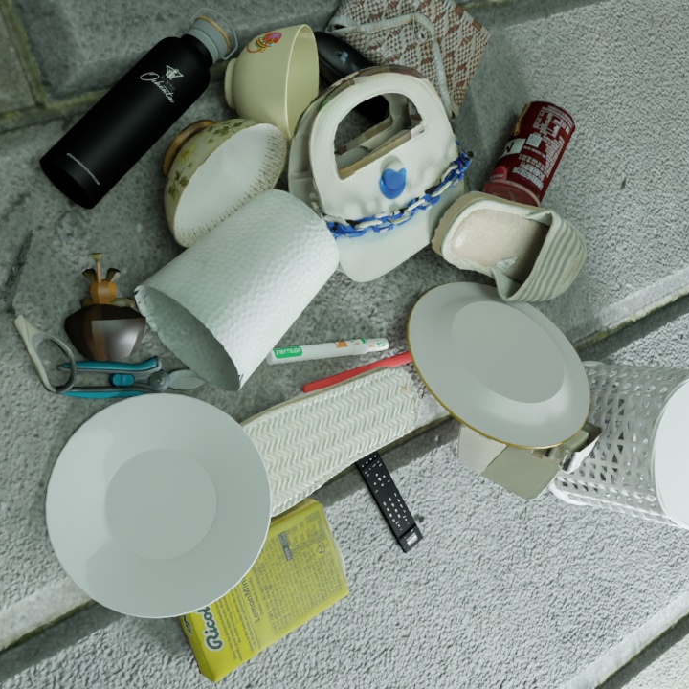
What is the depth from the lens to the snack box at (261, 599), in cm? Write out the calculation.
Edges: (187, 638), (334, 540)
True size across the line of sight ≈ 18.2 cm
Size in the image = √((334 - 187)² + (638 - 540)²) = 177 px
Focal length ≈ 880 px
Distance = focal length × true size / size in the image = 880 × 18.2 / 177 = 90.5 cm
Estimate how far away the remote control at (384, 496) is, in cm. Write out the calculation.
Edges: (365, 456), (414, 546)
True size across the line of sight ≈ 11.6 cm
Size in the image = √((414 - 365)² + (546 - 456)²) = 102 px
Distance = focal length × true size / size in the image = 880 × 11.6 / 102 = 100.1 cm
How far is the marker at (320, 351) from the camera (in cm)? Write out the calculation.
Edges: (266, 357), (389, 344)
True size across the line of sight ≈ 13.4 cm
Size in the image = √((389 - 266)² + (357 - 344)²) = 124 px
Distance = focal length × true size / size in the image = 880 × 13.4 / 124 = 95.1 cm
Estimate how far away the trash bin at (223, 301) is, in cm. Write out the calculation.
Edges: (313, 211), (172, 353)
True size across the line of sight ≈ 19.1 cm
Size in the image = √((313 - 172)² + (353 - 211)²) = 200 px
Distance = focal length × true size / size in the image = 880 × 19.1 / 200 = 84.0 cm
